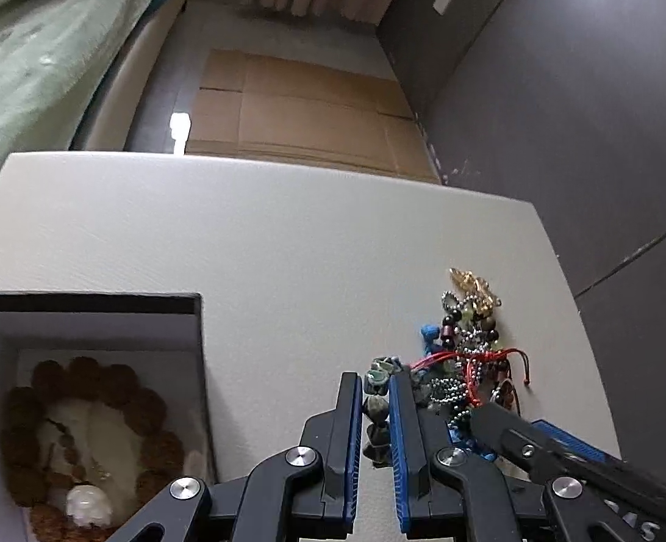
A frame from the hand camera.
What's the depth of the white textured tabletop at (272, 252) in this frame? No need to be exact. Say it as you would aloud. Twenty-one centimetres.
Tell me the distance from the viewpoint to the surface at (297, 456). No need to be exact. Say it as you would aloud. Eight centimetres.
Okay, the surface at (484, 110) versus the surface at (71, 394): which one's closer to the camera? The surface at (71, 394).
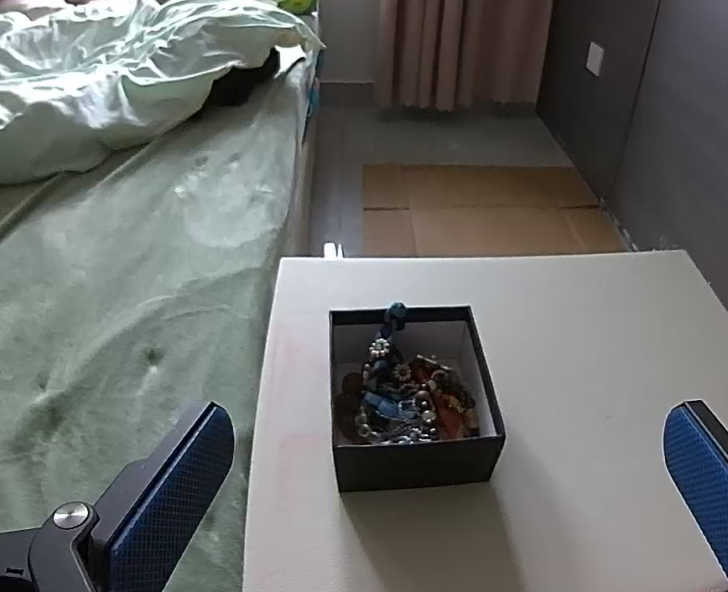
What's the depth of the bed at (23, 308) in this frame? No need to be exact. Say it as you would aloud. Forty-four centimetres.
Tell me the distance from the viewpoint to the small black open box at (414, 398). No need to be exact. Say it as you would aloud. Thirty-four centimetres.
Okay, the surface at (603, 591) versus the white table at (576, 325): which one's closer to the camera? The surface at (603, 591).
